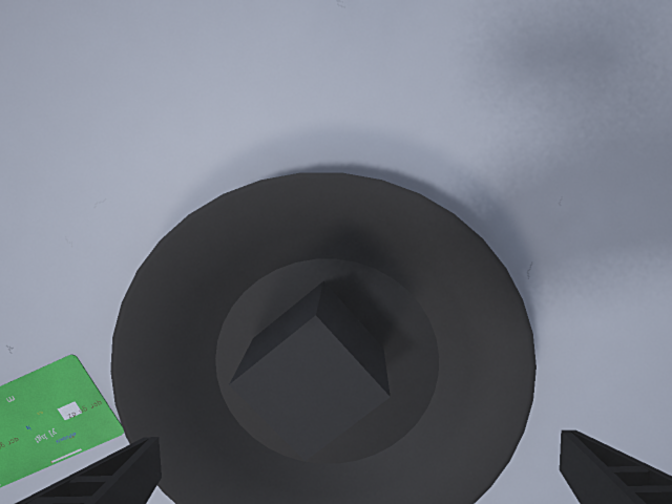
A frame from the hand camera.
Operator: camera to the card seen at 34,421 distance pls
Measure in cm.
Robot: Approx. 27.6 cm.
Operator: camera-to-plate seen at 387,284 minus camera-to-point at 316,318 in cm?
Robot: Approx. 4.7 cm.
Operator: What's the z-distance of the point at 502,11 from the camera in cm?
Robot: Approx. 21.8 cm.
